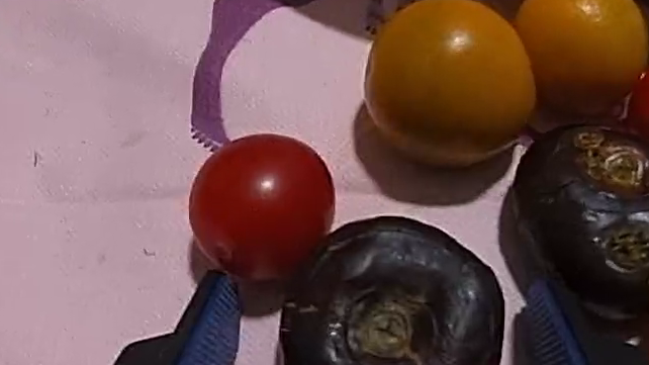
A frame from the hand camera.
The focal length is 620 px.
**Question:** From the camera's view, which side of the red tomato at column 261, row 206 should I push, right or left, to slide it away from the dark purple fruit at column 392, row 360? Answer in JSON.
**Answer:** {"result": "right"}

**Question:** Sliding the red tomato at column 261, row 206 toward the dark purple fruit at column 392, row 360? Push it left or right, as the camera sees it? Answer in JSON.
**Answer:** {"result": "right"}

